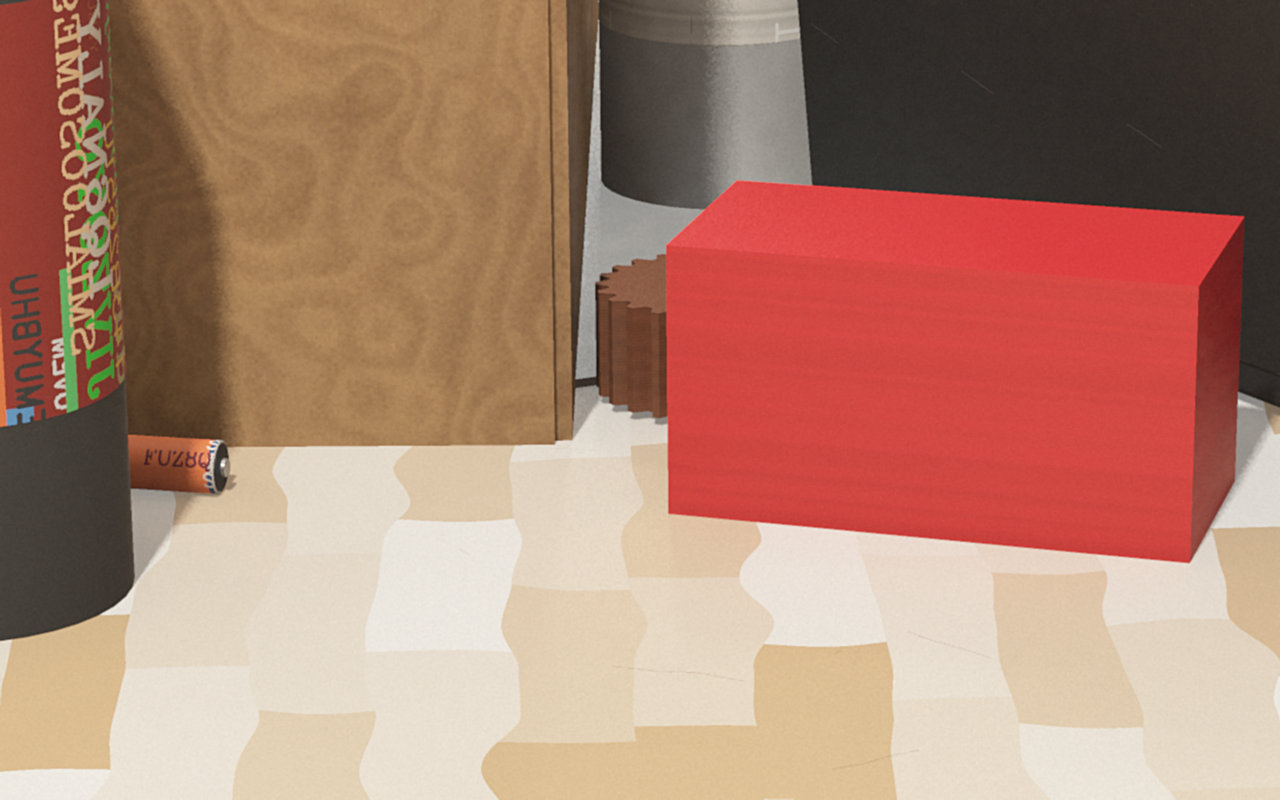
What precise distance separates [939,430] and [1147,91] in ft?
0.378

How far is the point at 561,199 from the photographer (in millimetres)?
870

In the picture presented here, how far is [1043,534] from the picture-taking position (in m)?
0.821

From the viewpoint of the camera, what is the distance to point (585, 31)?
1050 millimetres

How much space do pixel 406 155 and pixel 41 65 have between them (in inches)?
4.83

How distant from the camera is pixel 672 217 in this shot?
103.6 cm

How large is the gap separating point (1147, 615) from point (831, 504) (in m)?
0.072

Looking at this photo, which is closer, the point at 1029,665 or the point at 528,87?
the point at 1029,665

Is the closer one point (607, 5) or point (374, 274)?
point (374, 274)

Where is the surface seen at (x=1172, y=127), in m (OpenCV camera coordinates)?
(0.109, -0.056, 0.896)

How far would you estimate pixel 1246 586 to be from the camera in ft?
2.633

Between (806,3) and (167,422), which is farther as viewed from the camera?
(806,3)

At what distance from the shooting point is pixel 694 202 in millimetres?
1042

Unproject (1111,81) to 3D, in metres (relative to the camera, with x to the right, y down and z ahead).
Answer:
(0.098, -0.066, 0.909)

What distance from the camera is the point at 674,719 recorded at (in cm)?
74.4

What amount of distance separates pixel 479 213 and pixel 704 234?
0.056m

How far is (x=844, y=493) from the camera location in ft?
2.726
